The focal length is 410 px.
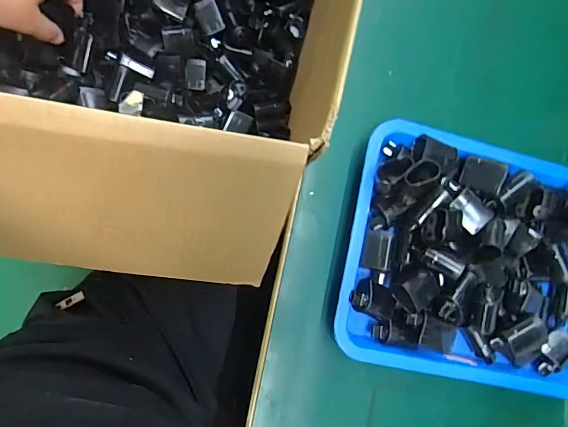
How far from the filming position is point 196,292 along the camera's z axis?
516 mm

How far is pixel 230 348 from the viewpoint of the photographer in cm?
52.6

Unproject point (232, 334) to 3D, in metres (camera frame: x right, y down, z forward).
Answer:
(-0.070, 0.162, 0.530)

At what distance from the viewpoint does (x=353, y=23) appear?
34.5 cm

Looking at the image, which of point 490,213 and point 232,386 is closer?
point 490,213

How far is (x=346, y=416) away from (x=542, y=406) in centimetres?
24.7

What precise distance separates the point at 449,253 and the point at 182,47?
417 millimetres

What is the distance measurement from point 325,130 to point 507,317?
0.33 metres

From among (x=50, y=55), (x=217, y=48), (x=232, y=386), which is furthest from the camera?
(x=217, y=48)

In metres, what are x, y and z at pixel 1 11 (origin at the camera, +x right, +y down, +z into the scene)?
(-0.242, -0.171, 0.353)

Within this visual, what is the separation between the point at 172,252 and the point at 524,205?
0.41 meters

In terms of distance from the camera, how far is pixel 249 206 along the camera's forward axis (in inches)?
14.61

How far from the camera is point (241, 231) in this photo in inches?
15.44

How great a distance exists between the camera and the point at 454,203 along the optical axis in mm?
464

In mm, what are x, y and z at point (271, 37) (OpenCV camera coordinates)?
(-20, -240, 594)

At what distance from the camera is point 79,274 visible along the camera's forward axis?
1.877 feet

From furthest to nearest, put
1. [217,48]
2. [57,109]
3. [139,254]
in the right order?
[217,48] > [139,254] > [57,109]

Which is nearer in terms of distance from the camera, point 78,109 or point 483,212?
point 78,109

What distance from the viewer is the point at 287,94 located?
0.60 metres

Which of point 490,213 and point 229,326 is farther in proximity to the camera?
point 229,326

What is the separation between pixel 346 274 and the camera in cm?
43.3

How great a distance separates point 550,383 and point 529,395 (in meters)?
0.03

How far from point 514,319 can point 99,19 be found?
1.986 feet
